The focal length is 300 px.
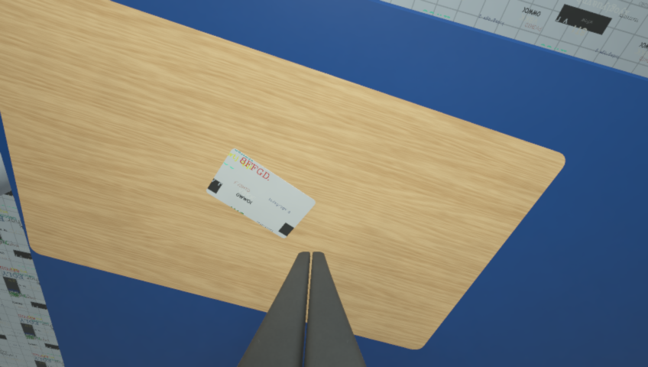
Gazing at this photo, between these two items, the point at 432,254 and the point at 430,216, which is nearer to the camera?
the point at 430,216

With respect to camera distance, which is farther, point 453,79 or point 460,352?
point 460,352

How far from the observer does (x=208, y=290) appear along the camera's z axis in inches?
13.13

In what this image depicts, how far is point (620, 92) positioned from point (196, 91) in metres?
0.309

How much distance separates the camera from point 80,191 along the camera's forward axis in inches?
11.03

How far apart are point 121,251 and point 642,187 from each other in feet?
1.583

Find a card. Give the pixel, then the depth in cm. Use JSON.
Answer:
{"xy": [259, 194], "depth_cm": 27.0}

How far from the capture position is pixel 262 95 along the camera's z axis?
229 millimetres

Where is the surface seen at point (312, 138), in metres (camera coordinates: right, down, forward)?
(-0.009, -0.037, 0.242)

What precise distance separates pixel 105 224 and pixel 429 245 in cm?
31.8

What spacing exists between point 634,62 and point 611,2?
0.561ft

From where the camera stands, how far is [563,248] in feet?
0.917

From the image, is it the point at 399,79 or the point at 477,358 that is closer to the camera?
the point at 399,79

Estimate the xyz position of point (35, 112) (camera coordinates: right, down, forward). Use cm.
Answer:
(-23.6, -5.8, 24.6)

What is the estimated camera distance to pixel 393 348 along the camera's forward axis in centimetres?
36.4

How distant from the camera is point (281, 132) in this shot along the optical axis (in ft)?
0.793

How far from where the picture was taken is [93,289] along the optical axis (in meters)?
0.344

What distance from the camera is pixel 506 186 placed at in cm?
25.3
